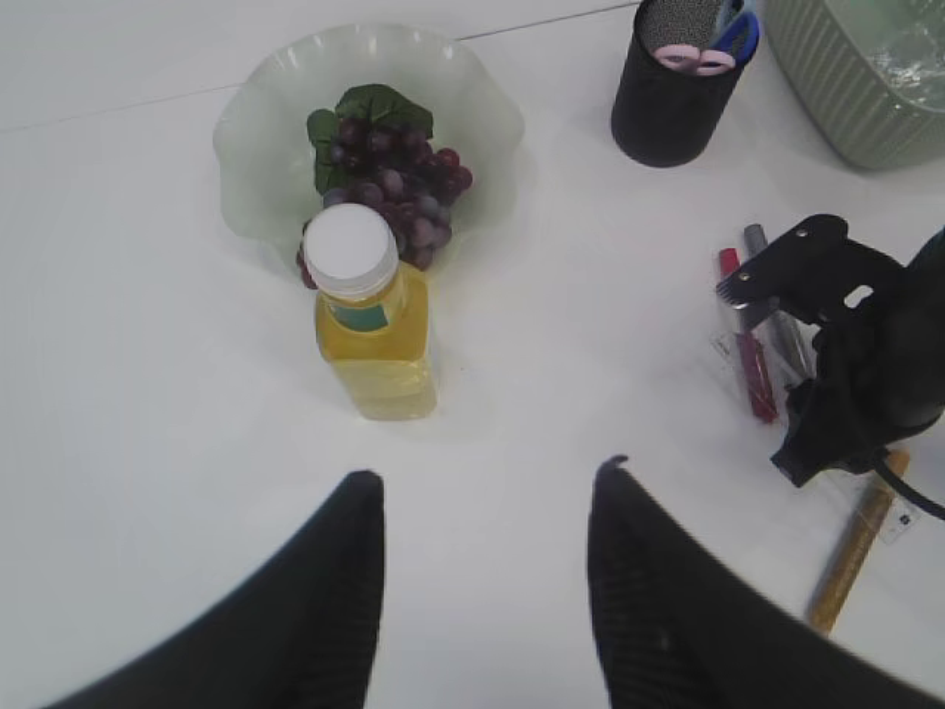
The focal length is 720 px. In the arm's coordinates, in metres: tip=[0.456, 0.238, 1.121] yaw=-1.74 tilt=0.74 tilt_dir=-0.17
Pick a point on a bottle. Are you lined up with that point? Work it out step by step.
Bottle: pixel (371, 316)
Spot straight below the gripper: (479, 588)
Error right in the picture: about -0.054 m
Error up in the picture: about 0.119 m
Picture right, in the arm's axes = (cos(yaw), sin(yaw)) = (cos(-1.74), sin(-1.74)) = (-0.168, -0.986)
Picture up, in the arm's axes = (-sin(yaw), cos(yaw)) = (0.986, -0.168)
Move = error right * picture right + error up * picture up = -0.054 * (-0.168, -0.986) + 0.119 * (0.986, -0.168) = (0.126, 0.033) m
New position = tip + move = (0.456, 0.238) + (0.126, 0.033) = (0.582, 0.271) m
Distance to move = sqrt(0.126^2 + 0.033^2) = 0.130 m
Lined up (within 0.02 m)? 0.130 >= 0.02, so no
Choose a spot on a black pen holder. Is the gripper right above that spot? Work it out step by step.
Black pen holder: pixel (672, 111)
Spot straight below the gripper: (479, 588)
Error right in the picture: about 0.132 m
Error up in the picture: about 0.311 m
Picture right, in the arm's axes = (cos(yaw), sin(yaw)) = (cos(-1.74), sin(-1.74)) = (-0.168, -0.986)
Picture up, in the arm's axes = (-sin(yaw), cos(yaw)) = (0.986, -0.168)
Move = error right * picture right + error up * picture up = 0.132 * (-0.168, -0.986) + 0.311 * (0.986, -0.168) = (0.284, -0.182) m
New position = tip + move = (0.456, 0.238) + (0.284, -0.182) = (0.740, 0.056) m
Distance to move = sqrt(0.284^2 + (-0.182)^2) = 0.337 m
Lined up (within 0.02 m)? 0.337 >= 0.02, so no
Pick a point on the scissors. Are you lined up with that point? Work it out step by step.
Scissors: pixel (702, 49)
Spot straight below the gripper: (479, 588)
Error right in the picture: about 0.144 m
Error up in the picture: about 0.333 m
Picture right, in the arm's axes = (cos(yaw), sin(yaw)) = (cos(-1.74), sin(-1.74)) = (-0.168, -0.986)
Picture up, in the arm's axes = (-sin(yaw), cos(yaw)) = (0.986, -0.168)
Move = error right * picture right + error up * picture up = 0.144 * (-0.168, -0.986) + 0.333 * (0.986, -0.168) = (0.304, -0.198) m
New position = tip + move = (0.456, 0.238) + (0.304, -0.198) = (0.760, 0.040) m
Distance to move = sqrt(0.304^2 + (-0.198)^2) = 0.363 m
Lined up (within 0.02 m)? 0.363 >= 0.02, so no
